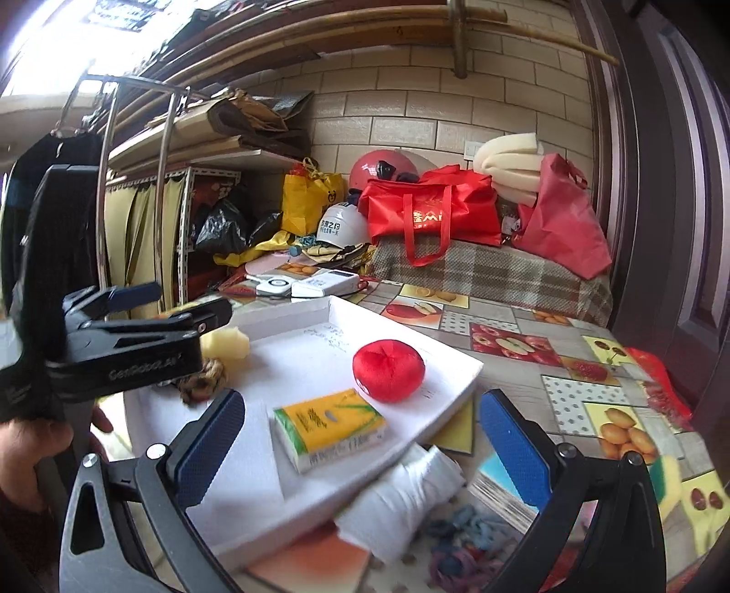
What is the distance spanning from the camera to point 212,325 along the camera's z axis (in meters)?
0.15

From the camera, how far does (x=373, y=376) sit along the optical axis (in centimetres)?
24.6

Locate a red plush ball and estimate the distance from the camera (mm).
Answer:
(388, 371), 244 mm

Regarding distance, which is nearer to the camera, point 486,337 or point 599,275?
point 486,337

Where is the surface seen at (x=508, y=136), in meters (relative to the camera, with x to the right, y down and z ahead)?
(0.431, -0.510, 0.632)

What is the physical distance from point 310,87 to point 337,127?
301 millimetres

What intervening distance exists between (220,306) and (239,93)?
3.039 feet

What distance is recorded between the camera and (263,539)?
9.7 cm

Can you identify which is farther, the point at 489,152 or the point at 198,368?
the point at 489,152

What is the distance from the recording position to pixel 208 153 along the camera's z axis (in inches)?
28.92

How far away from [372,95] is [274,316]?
111.1 cm

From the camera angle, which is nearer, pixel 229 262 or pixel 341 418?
pixel 341 418

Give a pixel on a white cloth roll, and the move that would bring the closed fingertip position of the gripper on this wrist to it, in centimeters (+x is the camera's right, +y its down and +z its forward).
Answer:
(401, 499), offset (2.1, 7.1, 0.3)

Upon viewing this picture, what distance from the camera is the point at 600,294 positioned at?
0.56 metres

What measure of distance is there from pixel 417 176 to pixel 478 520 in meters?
0.94

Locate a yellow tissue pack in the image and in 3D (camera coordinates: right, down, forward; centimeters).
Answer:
[331,427], at (-2.2, 8.2, 18.5)

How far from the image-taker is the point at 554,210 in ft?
1.95

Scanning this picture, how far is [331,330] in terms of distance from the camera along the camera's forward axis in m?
0.40

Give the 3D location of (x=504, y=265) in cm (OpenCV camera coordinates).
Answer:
(38.3, -11.9, 68.5)

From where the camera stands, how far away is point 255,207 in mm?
1194
